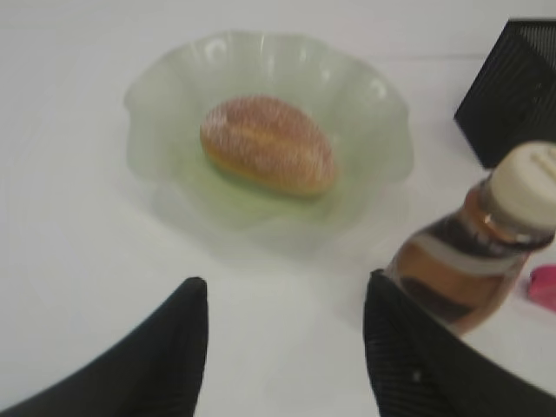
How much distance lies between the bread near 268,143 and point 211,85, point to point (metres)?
About 0.110 m apart.

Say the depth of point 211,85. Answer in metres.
Depth: 0.372 m.

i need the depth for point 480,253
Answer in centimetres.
It's 18.5 cm away.

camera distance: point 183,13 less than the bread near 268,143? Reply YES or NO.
NO.

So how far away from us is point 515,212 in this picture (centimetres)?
It's 17.0 cm away.

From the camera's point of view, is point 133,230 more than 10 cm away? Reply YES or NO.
YES.

